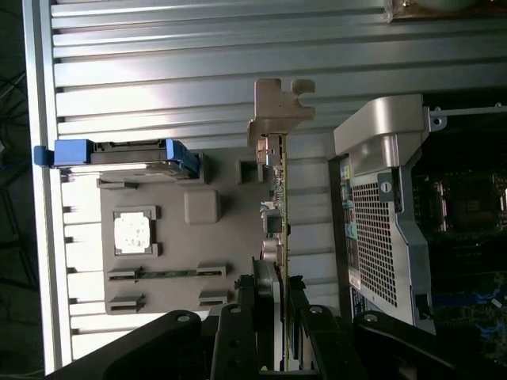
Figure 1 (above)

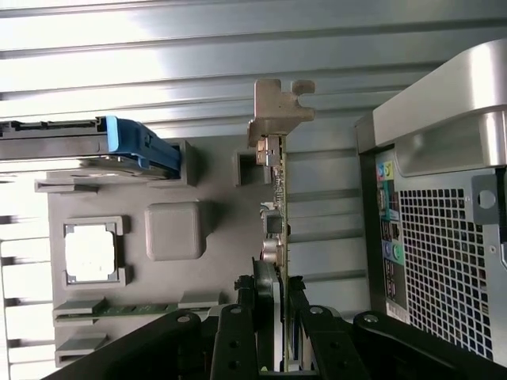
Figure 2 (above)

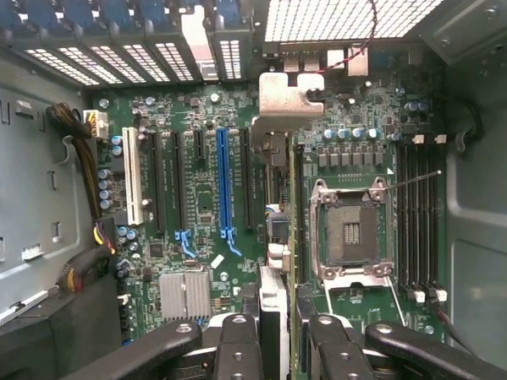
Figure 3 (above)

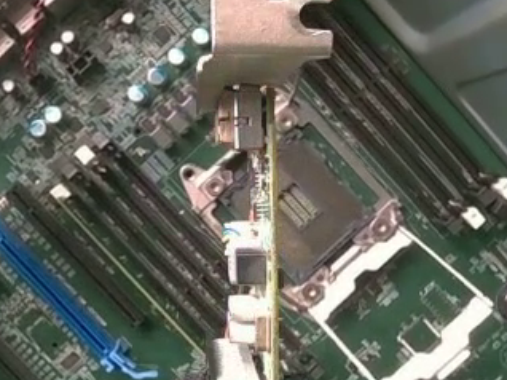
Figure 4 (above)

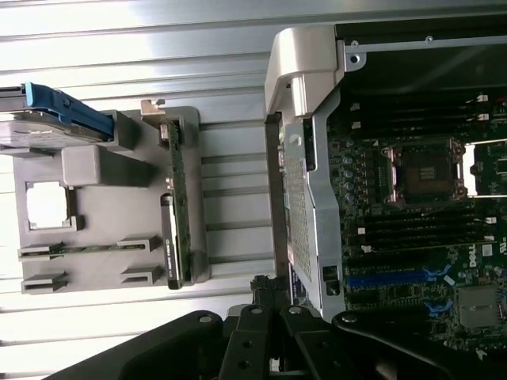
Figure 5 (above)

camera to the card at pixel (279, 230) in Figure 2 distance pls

6.1 inches

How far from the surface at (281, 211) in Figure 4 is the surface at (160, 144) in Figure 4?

2.7 inches

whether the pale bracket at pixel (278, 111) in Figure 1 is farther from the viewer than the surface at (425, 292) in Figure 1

no

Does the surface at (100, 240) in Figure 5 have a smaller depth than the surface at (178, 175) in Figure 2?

no

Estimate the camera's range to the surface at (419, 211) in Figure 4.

12.5 inches

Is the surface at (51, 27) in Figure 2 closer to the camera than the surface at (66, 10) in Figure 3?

no

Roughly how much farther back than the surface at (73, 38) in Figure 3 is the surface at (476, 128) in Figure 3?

2.9 inches

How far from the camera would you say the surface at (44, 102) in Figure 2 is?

12.0 inches

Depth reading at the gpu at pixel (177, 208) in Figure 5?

11.4 inches

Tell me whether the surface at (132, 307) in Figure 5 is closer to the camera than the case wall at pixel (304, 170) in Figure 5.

no

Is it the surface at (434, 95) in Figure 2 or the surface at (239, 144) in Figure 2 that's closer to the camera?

the surface at (434, 95) in Figure 2

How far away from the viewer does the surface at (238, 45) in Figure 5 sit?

14.5 inches

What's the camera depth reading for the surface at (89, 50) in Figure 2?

12.0 inches

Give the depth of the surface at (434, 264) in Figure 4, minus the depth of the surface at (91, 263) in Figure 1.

-3.4 inches

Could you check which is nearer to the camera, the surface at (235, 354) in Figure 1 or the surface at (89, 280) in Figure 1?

the surface at (235, 354) in Figure 1

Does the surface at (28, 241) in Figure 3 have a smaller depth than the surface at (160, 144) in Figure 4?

yes

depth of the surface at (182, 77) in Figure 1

16.4 inches

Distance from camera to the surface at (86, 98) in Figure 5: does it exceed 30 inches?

no

